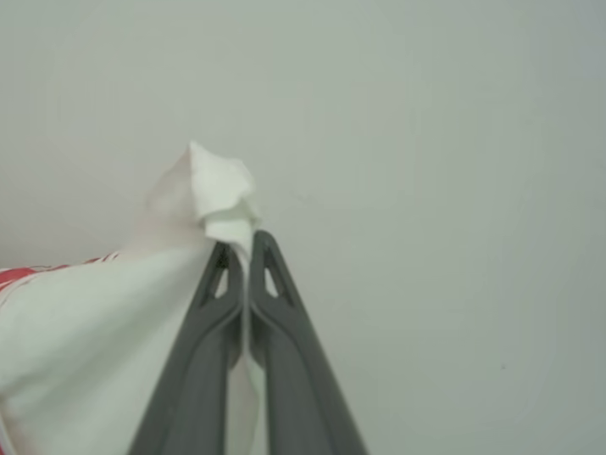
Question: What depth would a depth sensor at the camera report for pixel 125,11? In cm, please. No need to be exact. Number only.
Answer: 28

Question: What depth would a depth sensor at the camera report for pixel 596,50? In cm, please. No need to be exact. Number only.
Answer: 29

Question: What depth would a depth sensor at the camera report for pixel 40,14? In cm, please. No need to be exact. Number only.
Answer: 27

